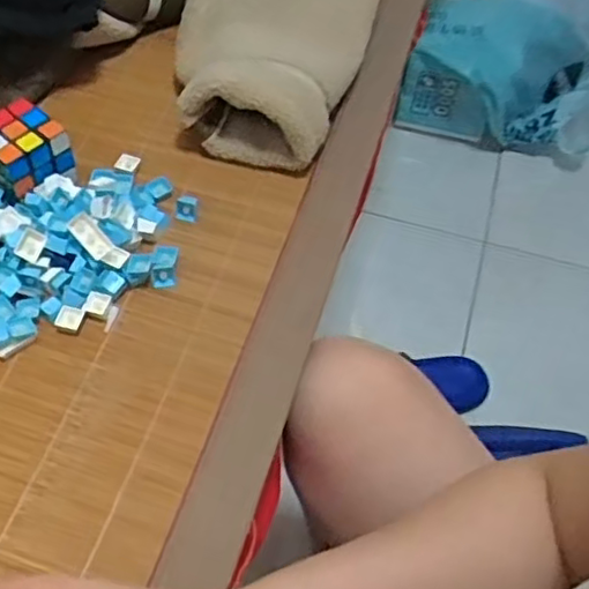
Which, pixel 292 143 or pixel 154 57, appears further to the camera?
pixel 154 57

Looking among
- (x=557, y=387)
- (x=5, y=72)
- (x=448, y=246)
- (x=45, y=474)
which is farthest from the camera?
(x=448, y=246)

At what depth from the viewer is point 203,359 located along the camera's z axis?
20.45 inches

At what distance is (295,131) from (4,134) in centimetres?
24.0

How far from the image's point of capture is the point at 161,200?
60.5 cm

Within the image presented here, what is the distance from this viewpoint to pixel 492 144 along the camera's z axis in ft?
4.443

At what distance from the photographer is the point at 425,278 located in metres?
1.312

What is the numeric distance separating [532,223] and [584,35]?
0.392m

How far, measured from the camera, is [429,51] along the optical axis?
1233 mm

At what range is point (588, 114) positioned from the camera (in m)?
1.412

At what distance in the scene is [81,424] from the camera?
48.6 centimetres

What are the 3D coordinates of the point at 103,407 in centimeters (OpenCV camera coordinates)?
(-13.6, 8.0, 49.5)

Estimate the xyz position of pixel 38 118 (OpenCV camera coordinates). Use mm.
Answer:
(-212, -146, 574)

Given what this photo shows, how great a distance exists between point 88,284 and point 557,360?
30.09 inches

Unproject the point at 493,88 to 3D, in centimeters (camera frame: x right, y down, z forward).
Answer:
(34.1, -35.6, 126.7)

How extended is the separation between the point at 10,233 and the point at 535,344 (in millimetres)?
797

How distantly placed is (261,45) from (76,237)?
258mm

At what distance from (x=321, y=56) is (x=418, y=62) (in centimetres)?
62.4

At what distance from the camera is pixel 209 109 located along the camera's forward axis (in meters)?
0.606

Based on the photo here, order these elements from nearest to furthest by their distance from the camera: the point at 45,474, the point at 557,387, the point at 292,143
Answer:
the point at 45,474, the point at 292,143, the point at 557,387

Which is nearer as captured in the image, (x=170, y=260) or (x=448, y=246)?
(x=170, y=260)

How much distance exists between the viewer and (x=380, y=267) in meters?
1.303

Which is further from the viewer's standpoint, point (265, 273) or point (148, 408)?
point (265, 273)
